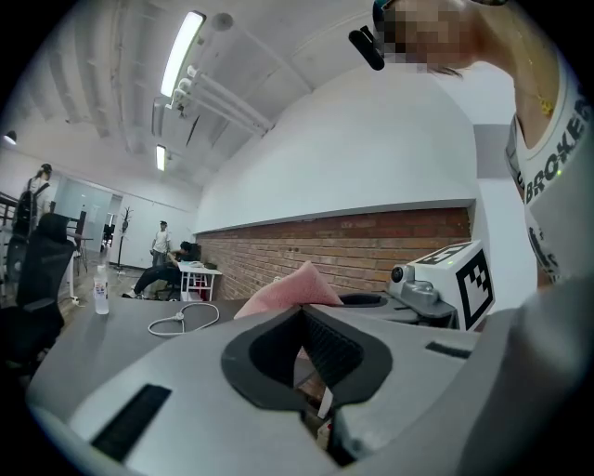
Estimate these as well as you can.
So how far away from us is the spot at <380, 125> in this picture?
about 70.1 cm

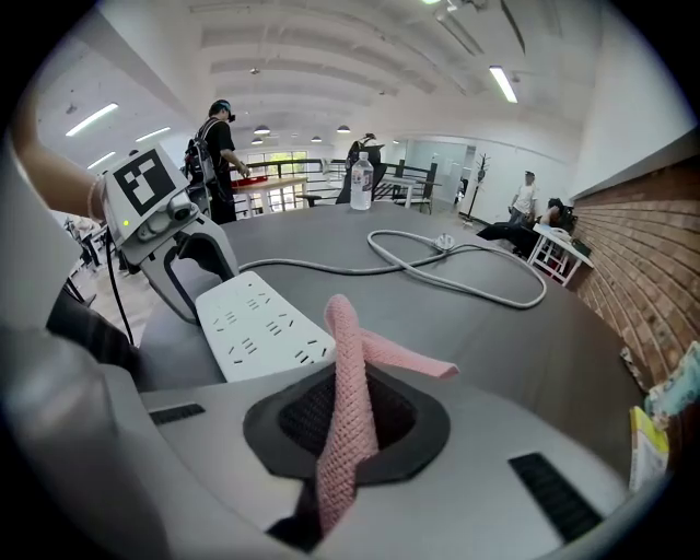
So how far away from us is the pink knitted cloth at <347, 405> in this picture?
about 6.8 cm

